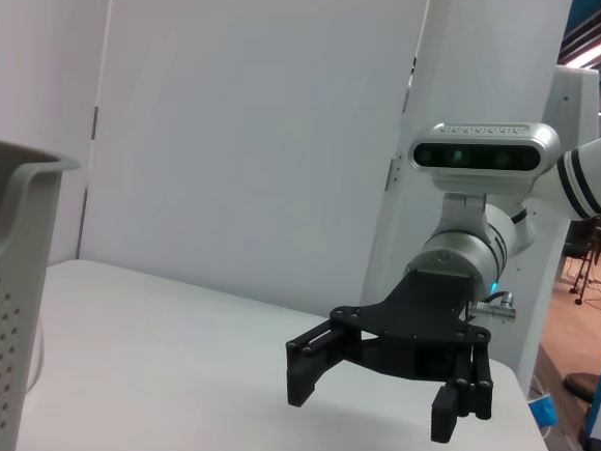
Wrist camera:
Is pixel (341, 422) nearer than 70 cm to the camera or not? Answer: Yes.
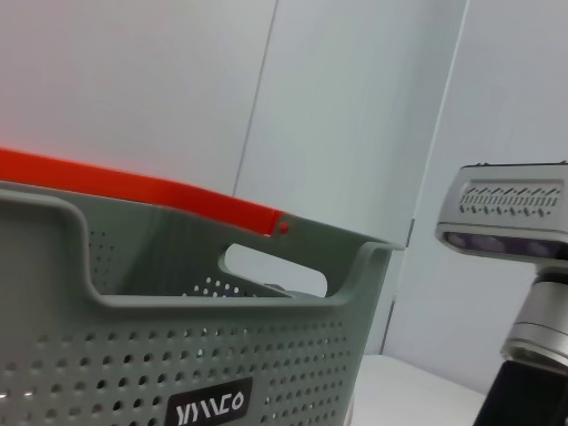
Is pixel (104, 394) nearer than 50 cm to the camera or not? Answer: Yes.
